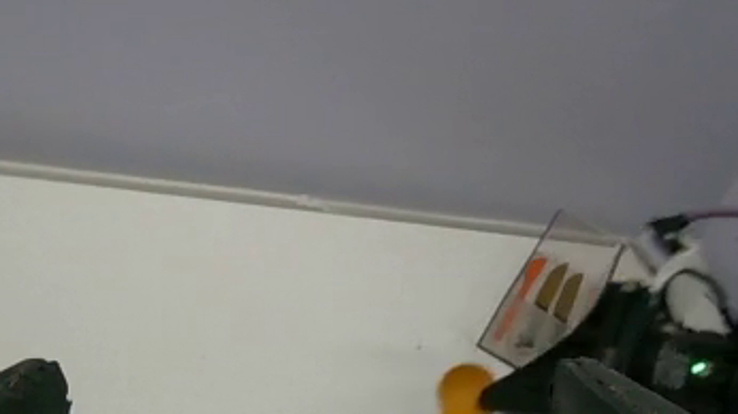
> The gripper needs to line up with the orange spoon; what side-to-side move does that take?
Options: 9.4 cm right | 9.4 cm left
9.4 cm right
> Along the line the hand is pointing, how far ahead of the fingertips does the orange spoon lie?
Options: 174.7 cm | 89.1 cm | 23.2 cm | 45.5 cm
23.2 cm
